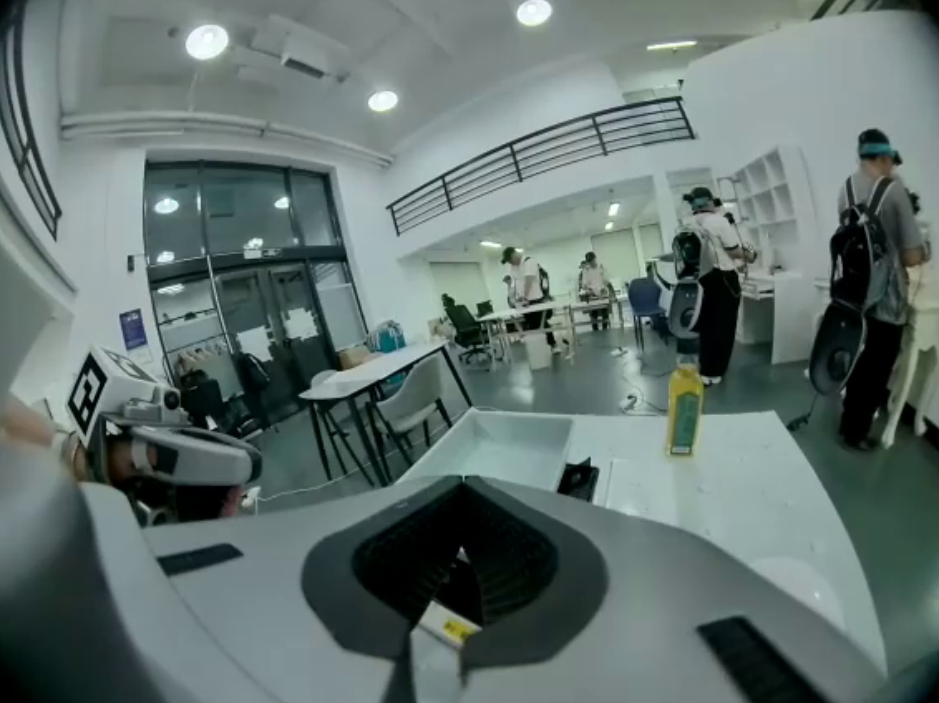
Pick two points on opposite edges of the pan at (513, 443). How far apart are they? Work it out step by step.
True size ~ 17.9 cm
Edges: (435, 442), (567, 453)
Size in pixels = sqrt((567 - 435)**2 + (453 - 442)**2) = 132 px
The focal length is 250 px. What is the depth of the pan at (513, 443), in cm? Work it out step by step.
Distance = focal length * true size / size in pixels = 250 * 17.9 / 132 = 33.9 cm
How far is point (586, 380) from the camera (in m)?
2.407
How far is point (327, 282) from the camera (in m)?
4.483
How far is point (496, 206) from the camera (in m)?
4.283
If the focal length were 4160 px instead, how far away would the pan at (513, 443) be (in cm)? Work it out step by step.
Distance = focal length * true size / size in pixels = 4160 * 17.9 / 132 = 564.1 cm
